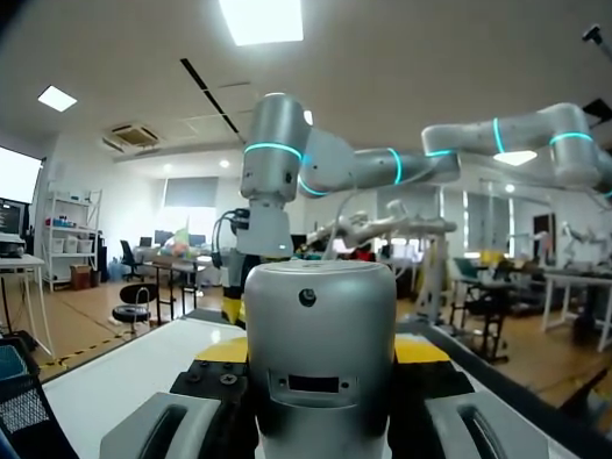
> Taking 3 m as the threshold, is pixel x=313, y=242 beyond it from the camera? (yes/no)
no
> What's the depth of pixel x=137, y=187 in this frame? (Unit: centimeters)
448.5
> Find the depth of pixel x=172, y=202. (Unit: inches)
186.5
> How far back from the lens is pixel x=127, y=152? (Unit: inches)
149.6
